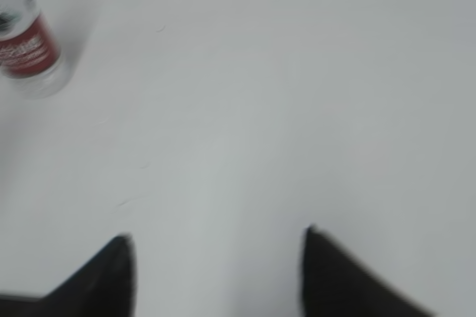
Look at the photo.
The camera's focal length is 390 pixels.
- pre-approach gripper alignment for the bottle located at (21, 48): left by 0.195 metres, up by 0.026 metres
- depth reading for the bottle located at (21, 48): 0.409 metres
